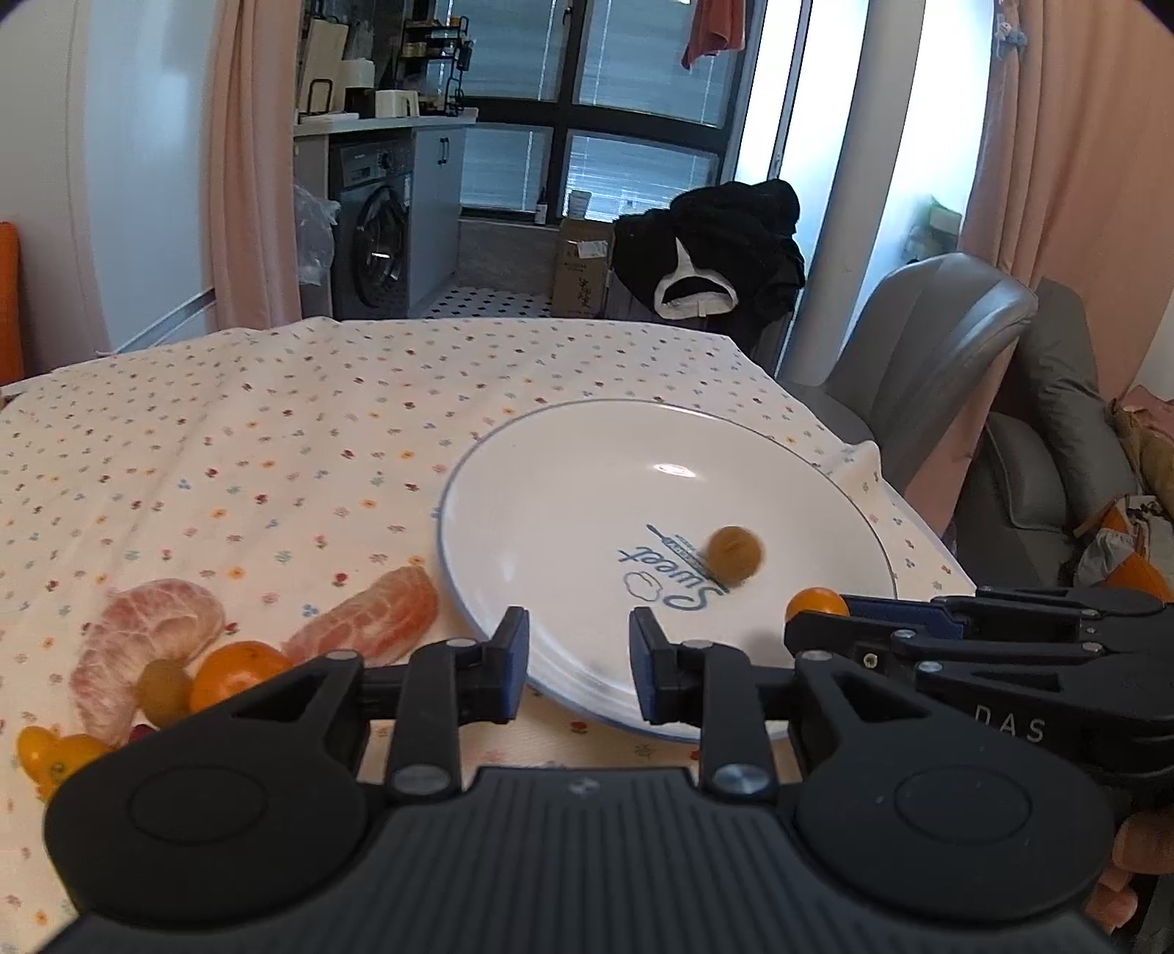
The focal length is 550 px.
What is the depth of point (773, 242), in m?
1.043
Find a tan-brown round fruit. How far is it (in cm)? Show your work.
Location: (731, 551)
Opposite edges: (712, 575), (753, 534)
Apparent size = sqrt((753 - 712)^2 + (575 - 534)^2) = 58 px
Actual size: about 2.7 cm
Depth = focal length * actual size / apparent size = 550 * 2.7 / 58 = 25.6 cm
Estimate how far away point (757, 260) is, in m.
1.038
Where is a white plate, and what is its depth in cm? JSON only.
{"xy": [577, 514], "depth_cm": 27.2}
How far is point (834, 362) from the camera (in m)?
1.180
